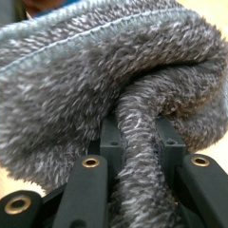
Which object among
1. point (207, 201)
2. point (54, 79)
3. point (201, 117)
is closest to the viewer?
point (207, 201)

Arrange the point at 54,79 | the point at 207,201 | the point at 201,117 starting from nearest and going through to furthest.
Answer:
the point at 207,201, the point at 54,79, the point at 201,117

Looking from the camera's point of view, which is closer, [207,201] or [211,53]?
[207,201]

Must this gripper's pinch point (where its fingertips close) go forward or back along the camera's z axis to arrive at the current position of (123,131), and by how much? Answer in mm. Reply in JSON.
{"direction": "back", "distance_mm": 28}

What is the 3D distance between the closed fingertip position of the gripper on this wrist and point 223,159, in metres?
0.11

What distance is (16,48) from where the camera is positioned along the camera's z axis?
79 millimetres

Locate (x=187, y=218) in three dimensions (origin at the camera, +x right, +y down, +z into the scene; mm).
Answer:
(22, 32, 62)

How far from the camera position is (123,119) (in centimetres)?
8.7

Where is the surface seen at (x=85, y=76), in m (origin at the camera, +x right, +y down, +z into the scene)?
(-0.011, -0.014, 0.079)

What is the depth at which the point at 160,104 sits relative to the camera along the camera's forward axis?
8.9cm

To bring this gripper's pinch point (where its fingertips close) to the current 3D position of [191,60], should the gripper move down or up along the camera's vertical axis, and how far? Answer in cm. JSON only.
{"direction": "up", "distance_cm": 3.0}

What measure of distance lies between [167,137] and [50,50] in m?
0.06

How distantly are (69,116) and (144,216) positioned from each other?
0.05m

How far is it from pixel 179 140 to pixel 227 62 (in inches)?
1.85

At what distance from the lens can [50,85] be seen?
0.253 feet

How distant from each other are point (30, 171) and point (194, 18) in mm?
95

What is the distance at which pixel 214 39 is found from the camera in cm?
9.0

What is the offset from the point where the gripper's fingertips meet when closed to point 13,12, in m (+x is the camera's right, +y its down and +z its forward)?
(-0.067, -0.064, 0.004)

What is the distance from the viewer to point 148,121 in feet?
0.28

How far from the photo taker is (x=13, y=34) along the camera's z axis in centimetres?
7.9

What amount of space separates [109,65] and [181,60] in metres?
0.03

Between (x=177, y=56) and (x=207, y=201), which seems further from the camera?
(x=177, y=56)

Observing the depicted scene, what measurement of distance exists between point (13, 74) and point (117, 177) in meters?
0.05

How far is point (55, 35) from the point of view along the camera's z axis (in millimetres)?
80

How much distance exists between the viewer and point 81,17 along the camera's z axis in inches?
3.22

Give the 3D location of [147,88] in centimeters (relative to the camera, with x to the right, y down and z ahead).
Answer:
(1.4, -1.1, 8.8)

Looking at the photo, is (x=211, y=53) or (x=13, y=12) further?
(x=13, y=12)
